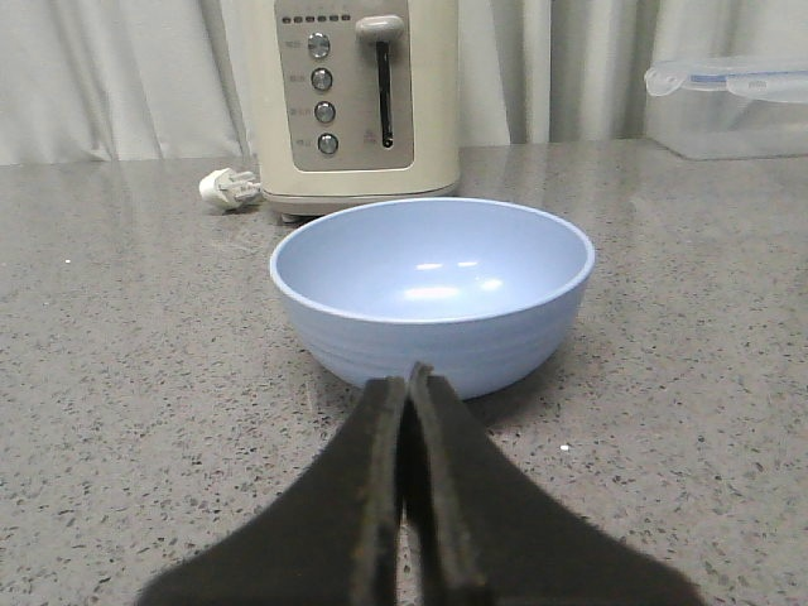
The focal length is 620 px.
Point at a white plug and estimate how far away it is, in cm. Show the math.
Location: (229, 190)
Edge pixels: (225, 168), (233, 210)
Size in the image = √((233 - 225)² + (210 - 168)²) = 43 px
True size ≈ 3.4 cm
Depth = focal length × true size / size in the image = 620 × 3.4 / 43 = 49.0 cm
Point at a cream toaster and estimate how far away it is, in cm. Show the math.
Location: (356, 95)
Edge pixels: (251, 110), (457, 108)
Size in the image = √((457 - 251)² + (110 - 108)²) = 206 px
True size ≈ 14.1 cm
Depth = focal length × true size / size in the image = 620 × 14.1 / 206 = 42.4 cm
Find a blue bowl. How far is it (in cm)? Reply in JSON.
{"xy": [432, 291], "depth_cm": 32.0}
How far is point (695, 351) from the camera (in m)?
0.282
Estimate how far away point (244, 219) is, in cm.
48.1
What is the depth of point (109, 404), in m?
0.267
